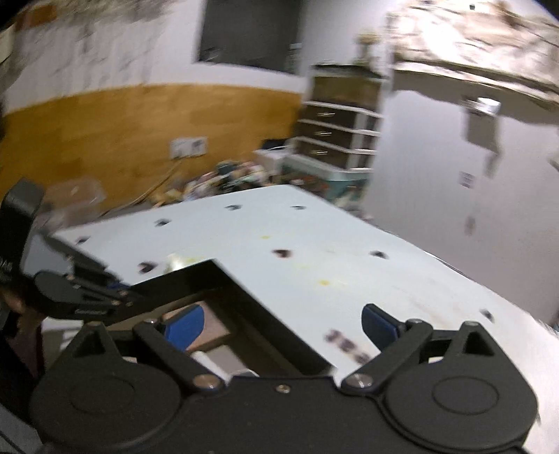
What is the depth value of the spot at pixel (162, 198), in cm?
It's 108.0 centimeters away.
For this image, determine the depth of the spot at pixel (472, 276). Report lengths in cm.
It's roughly 91.2 centimeters from the lens.
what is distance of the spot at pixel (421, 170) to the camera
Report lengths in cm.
Close to 101.6 centimeters.
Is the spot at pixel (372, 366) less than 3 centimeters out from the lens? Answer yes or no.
no
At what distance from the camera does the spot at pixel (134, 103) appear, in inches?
Approximately 34.0 inches.
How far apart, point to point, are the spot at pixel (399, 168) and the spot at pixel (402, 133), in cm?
roughly 16.8 centimeters
